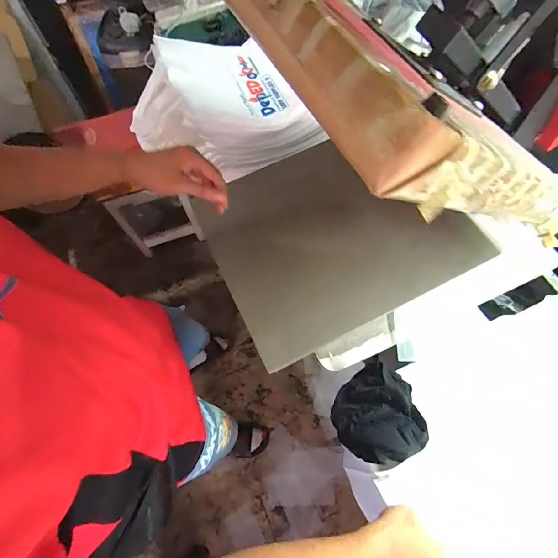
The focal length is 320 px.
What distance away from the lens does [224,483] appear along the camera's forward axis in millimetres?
1210

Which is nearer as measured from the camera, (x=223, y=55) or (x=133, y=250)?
(x=223, y=55)

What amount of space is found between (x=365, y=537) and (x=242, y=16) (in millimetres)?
573

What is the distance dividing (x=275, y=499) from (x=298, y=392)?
1.231 feet

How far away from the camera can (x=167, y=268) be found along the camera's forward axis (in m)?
1.602

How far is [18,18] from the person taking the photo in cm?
135.7

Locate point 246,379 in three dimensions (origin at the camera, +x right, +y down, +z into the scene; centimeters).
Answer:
(-13.5, 42.1, 135.7)

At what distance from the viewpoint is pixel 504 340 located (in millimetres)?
655

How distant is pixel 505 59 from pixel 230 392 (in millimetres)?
1277

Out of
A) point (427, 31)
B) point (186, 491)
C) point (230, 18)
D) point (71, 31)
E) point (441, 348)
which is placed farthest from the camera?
point (71, 31)

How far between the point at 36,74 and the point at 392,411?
6.205ft

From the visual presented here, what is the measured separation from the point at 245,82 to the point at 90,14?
1236 mm

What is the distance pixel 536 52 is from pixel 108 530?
30.71 inches

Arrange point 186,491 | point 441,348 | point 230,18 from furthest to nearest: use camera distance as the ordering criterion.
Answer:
point 186,491 → point 230,18 → point 441,348

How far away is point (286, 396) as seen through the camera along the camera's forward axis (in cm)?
133.0

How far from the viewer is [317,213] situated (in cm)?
61.7

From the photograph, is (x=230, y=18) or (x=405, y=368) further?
(x=230, y=18)

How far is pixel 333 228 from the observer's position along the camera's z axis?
0.604m

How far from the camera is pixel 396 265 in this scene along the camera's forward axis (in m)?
0.564

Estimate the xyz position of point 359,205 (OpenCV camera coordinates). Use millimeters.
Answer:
(151, -138, 606)

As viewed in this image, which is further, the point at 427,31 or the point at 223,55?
the point at 223,55

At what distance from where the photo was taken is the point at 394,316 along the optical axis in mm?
646

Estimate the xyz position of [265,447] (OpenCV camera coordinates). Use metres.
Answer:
(-0.053, 0.643, 1.238)
